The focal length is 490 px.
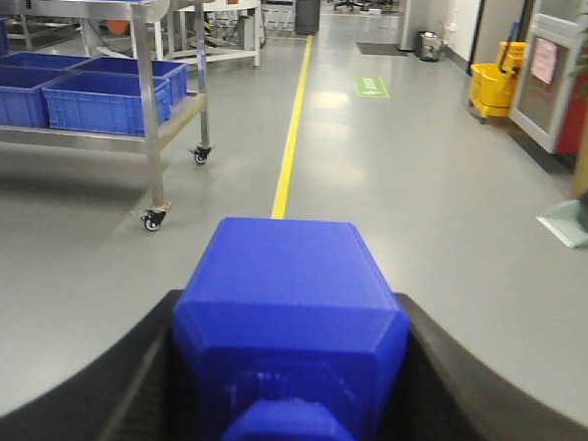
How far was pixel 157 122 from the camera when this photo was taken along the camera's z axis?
72.61 inches

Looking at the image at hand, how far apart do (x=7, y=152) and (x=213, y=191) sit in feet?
3.970

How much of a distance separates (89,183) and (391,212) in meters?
1.460

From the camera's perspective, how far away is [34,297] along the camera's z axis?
65.24 inches

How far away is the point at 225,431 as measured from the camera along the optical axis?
0.087m

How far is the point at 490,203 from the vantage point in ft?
8.016

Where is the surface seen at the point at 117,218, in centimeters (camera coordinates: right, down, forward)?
(-75.8, -0.9, 212.9)

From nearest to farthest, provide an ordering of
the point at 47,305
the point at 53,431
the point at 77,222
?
1. the point at 53,431
2. the point at 47,305
3. the point at 77,222

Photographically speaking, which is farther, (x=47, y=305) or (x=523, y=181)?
(x=523, y=181)

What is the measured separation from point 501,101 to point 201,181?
2.219 metres

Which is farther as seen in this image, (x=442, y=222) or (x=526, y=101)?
(x=526, y=101)

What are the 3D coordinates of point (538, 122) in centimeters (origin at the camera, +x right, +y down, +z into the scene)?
(143.7, -57.5, 291.2)

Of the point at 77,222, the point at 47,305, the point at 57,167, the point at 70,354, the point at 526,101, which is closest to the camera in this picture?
the point at 70,354

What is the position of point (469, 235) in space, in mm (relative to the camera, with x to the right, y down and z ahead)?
(762, 64, 2162)

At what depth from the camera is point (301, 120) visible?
3.403 metres

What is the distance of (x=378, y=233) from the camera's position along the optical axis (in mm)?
2131

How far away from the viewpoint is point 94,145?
1.880 meters

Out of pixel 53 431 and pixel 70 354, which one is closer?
pixel 53 431

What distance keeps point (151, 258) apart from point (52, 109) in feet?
2.292

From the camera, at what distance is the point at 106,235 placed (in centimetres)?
200.8

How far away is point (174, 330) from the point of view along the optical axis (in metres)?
0.096

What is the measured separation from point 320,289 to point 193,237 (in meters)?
1.970

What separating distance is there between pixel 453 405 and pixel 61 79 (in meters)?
2.257
